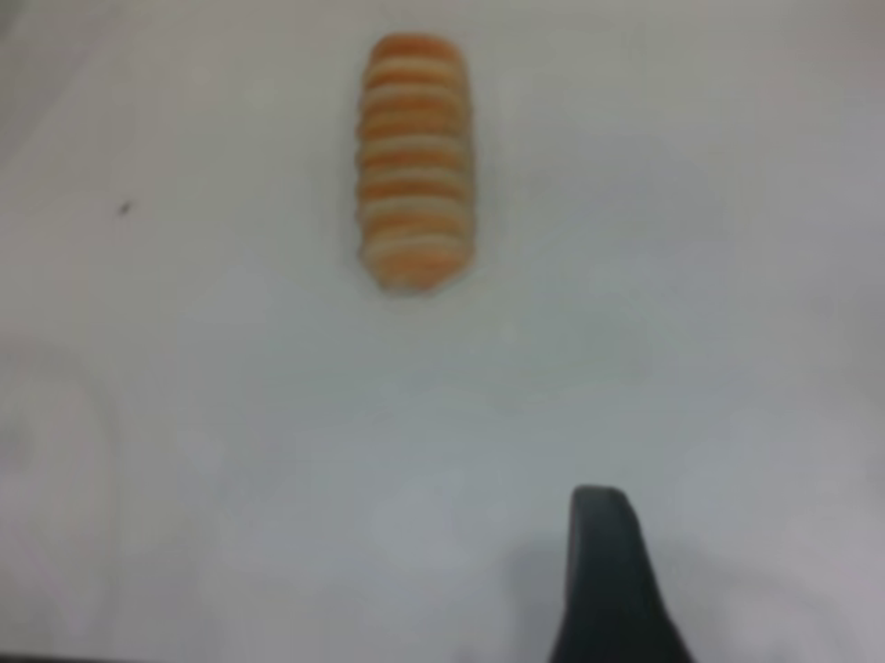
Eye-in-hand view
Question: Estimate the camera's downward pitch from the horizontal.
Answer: 75 deg

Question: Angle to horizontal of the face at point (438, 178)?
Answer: 15 deg

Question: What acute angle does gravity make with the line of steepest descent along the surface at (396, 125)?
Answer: 76 deg

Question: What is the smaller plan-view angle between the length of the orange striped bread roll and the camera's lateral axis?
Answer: 89 deg

